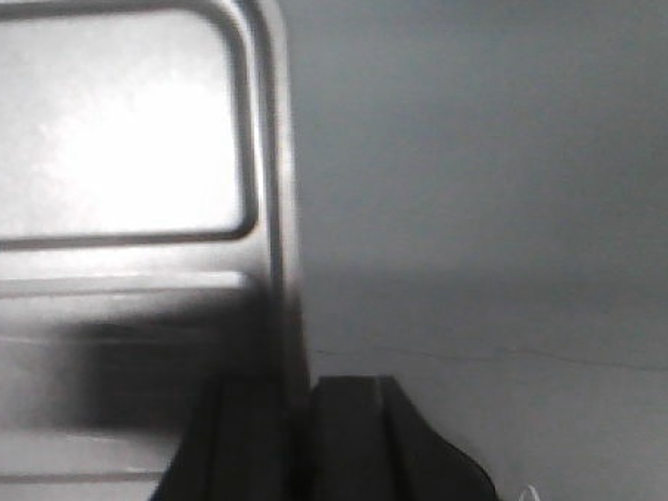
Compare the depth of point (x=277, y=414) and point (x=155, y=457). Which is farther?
point (x=155, y=457)
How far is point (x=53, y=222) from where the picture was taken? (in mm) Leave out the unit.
122
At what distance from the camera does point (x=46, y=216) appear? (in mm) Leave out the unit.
122
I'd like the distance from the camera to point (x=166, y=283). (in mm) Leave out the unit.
123
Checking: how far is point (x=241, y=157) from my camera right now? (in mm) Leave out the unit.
119
